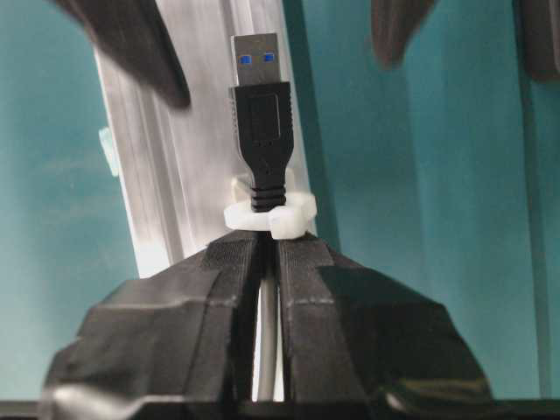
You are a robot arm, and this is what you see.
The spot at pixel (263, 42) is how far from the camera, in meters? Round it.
About 0.15m from the camera.
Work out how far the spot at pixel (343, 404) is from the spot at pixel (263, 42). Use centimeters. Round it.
That's roughly 11cm.
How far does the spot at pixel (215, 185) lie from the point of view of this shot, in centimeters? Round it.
Maybe 18cm.
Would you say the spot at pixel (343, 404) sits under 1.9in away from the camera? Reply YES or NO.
NO
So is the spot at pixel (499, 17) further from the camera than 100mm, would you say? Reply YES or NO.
YES
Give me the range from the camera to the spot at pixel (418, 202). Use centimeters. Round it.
Maybe 22cm.
